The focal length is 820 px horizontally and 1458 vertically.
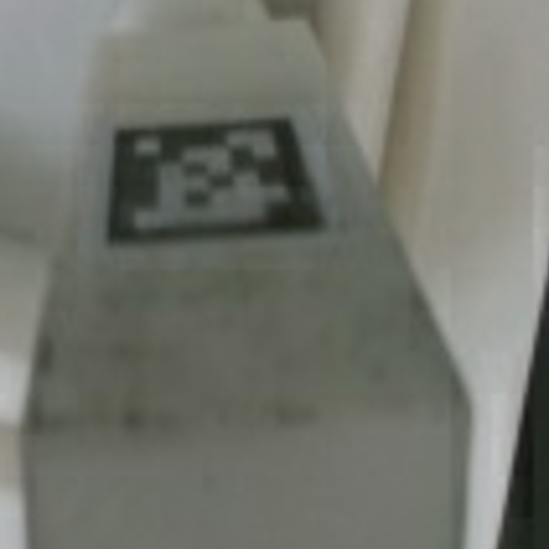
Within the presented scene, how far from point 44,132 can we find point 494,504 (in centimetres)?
8.3

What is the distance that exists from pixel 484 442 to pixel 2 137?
3.36 inches

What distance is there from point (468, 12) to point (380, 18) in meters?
0.012

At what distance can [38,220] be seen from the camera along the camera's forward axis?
0.144 m

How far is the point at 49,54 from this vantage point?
138 mm

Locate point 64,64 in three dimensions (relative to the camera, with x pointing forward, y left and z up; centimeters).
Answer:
(13.9, 3.6, 2.1)

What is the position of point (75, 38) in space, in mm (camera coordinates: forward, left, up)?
(138, 34, 23)

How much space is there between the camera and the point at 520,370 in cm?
13.2

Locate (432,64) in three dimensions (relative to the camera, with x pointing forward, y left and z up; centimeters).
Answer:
(12.0, -2.2, 1.7)

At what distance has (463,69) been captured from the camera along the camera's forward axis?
121mm

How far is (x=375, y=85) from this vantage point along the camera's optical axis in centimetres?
12.0

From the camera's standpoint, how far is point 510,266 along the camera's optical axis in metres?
0.128

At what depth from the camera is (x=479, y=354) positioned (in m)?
0.131

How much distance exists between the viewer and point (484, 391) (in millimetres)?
132

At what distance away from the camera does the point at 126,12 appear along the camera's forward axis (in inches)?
5.33
